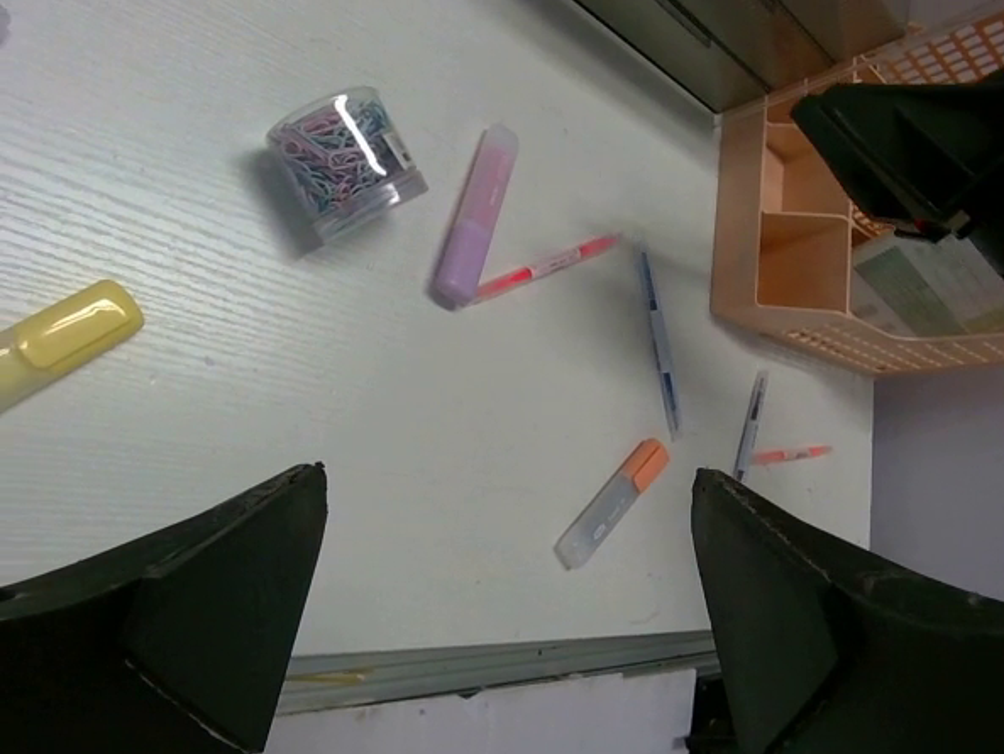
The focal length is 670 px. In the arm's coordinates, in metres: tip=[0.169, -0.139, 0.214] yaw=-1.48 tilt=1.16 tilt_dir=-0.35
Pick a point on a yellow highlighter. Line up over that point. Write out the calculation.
Yellow highlighter: at (77, 329)
Where the gripper would land: (208, 475)
Gap right in the picture ≈ -0.056 m
Gap up in the picture ≈ 0.056 m
Picture right, in the arm's axes = (cos(yaw), sin(yaw)) = (cos(-1.48), sin(-1.48)) = (0.091, -0.996)
Picture up, in the arm's axes = (-sin(yaw), cos(yaw)) = (0.996, 0.091)
Move = gap right × picture right + gap up × picture up = -0.056 × (0.091, -0.996) + 0.056 × (0.996, 0.091) = (0.051, 0.061) m
Goal = tip + move = (0.169, -0.139) + (0.051, 0.061) = (0.220, -0.078) m
Length of the move = √(0.051² + 0.061²) = 0.080 m
Lined up before moving (within 0.02 m)? 0.080 ≥ 0.02, so no
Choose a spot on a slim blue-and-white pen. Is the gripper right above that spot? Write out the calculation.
Slim blue-and-white pen: at (664, 360)
Where the gripper would land: (208, 475)
Gap right in the picture ≈ 0.323 m
Gap up in the picture ≈ 0.086 m
Picture right, in the arm's axes = (cos(yaw), sin(yaw)) = (cos(-1.48), sin(-1.48)) = (0.091, -0.996)
Picture up, in the arm's axes = (-sin(yaw), cos(yaw)) = (0.996, 0.091)
Move = gap right × picture right + gap up × picture up = 0.323 × (0.091, -0.996) + 0.086 × (0.996, 0.091) = (0.115, -0.314) m
Goal = tip + move = (0.169, -0.139) + (0.115, -0.314) = (0.284, -0.453) m
Length of the move = √(0.115² + (-0.314)²) = 0.334 m
Lined up (within 0.02 m)? 0.334 ≥ 0.02, so no
